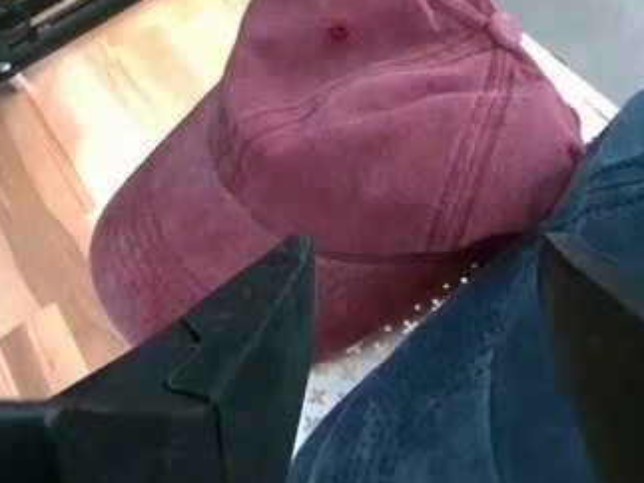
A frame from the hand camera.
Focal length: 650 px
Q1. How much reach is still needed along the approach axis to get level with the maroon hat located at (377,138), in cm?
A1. 11.8cm

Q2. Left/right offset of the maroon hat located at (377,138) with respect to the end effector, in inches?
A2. 0.4in left

